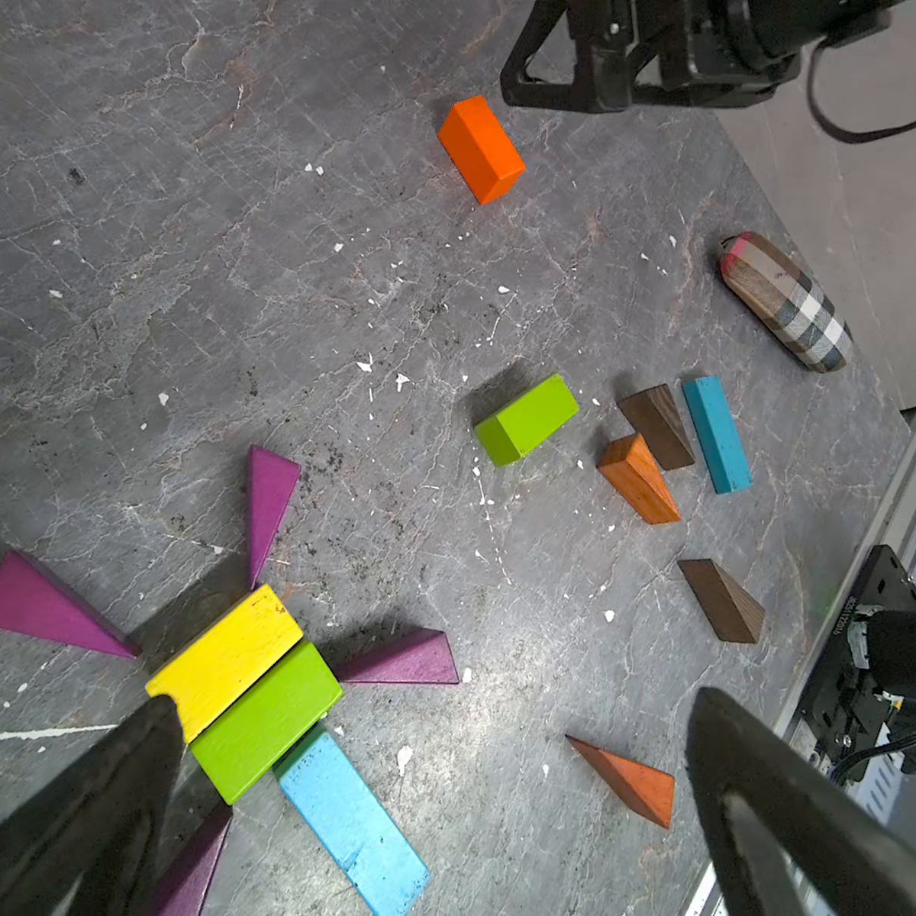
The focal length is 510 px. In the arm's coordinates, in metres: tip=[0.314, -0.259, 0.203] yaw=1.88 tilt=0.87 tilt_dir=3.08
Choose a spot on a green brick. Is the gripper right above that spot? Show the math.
Green brick: pixel (240, 746)
Going straight down, the gripper lands at: (298, 668)
Error right in the image: about -0.021 m
Error up in the image: about -0.028 m
Image right, in the arm's axes = (cos(yaw), sin(yaw)) = (cos(1.88), sin(1.88)) = (-0.304, 0.953)
Image up, in the arm's axes = (-sin(yaw), cos(yaw)) = (-0.953, -0.304)
Move = error right * image right + error up * image up = -0.021 * (-0.304, 0.953) + (-0.028) * (-0.953, -0.304) = (0.033, -0.012) m
Goal = tip + move = (0.314, -0.259) + (0.033, -0.012) = (0.347, -0.271) m
Length of the move = sqrt(0.033^2 + (-0.012)^2) = 0.035 m
Lined up (within 0.02 m)? 0.035 >= 0.02, so no
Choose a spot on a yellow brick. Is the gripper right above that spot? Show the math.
Yellow brick: pixel (204, 678)
Going straight down, the gripper lands at: (298, 668)
Error right in the image: about -0.039 m
Error up in the image: about -0.002 m
Image right, in the arm's axes = (cos(yaw), sin(yaw)) = (cos(1.88), sin(1.88)) = (-0.304, 0.953)
Image up, in the arm's axes = (-sin(yaw), cos(yaw)) = (-0.953, -0.304)
Move = error right * image right + error up * image up = -0.039 * (-0.304, 0.953) + (-0.002) * (-0.953, -0.304) = (0.014, -0.037) m
Goal = tip + move = (0.314, -0.259) + (0.014, -0.037) = (0.328, -0.296) m
Length of the move = sqrt(0.014^2 + (-0.037)^2) = 0.040 m
Lined up (within 0.02 m)? 0.040 >= 0.02, so no
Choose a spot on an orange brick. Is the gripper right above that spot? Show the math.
Orange brick: pixel (479, 147)
Going straight down, the gripper lands at: (298, 668)
Error right in the image: about 0.096 m
Error up in the image: about 0.311 m
Image right, in the arm's axes = (cos(yaw), sin(yaw)) = (cos(1.88), sin(1.88)) = (-0.304, 0.953)
Image up, in the arm's axes = (-sin(yaw), cos(yaw)) = (-0.953, -0.304)
Move = error right * image right + error up * image up = 0.096 * (-0.304, 0.953) + 0.311 * (-0.953, -0.304) = (-0.326, -0.003) m
Goal = tip + move = (0.314, -0.259) + (-0.326, -0.003) = (-0.012, -0.262) m
Length of the move = sqrt((-0.326)^2 + (-0.003)^2) = 0.326 m
Lined up (within 0.02 m)? 0.326 >= 0.02, so no
